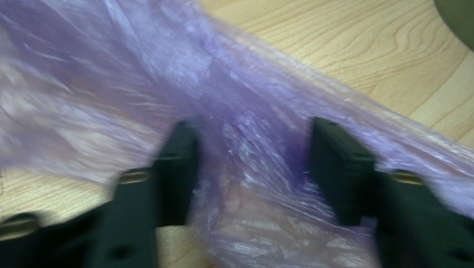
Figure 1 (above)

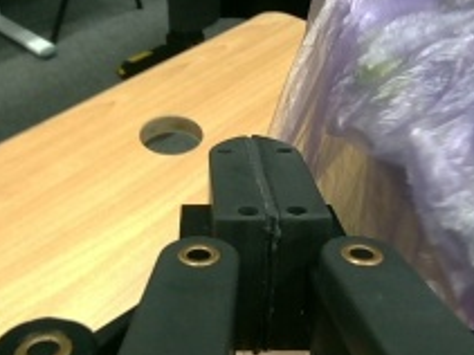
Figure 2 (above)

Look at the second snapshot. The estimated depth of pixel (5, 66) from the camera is 63 in.
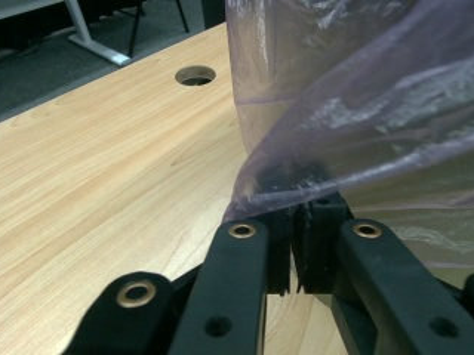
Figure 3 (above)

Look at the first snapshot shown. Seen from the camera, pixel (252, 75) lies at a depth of 4 in.
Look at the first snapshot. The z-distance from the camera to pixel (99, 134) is 4 in.
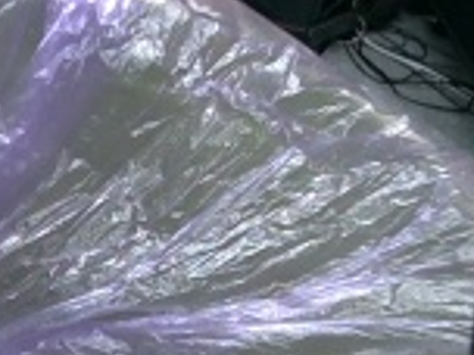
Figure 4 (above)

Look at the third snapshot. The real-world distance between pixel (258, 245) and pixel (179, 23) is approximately 90 in.
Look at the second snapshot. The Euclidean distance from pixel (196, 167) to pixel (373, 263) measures 11 in.
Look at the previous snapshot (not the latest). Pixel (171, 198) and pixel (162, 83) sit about 7 in from each other.
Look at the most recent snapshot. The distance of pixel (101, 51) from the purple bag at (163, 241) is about 2 in.
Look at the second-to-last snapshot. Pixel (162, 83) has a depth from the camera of 15 in.
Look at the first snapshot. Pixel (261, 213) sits 3 in from the camera.
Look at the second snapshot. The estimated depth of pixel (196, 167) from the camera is 14 in.
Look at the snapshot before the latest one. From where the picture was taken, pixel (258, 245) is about 3 in away.
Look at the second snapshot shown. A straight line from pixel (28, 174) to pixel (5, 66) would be 58 in long.
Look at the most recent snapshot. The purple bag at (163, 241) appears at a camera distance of 6 in.
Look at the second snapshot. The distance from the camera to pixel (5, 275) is 11 in.
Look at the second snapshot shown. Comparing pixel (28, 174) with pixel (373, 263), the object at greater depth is pixel (28, 174).
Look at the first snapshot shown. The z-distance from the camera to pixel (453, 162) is 4 in.
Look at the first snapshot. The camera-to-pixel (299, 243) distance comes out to 3 in.
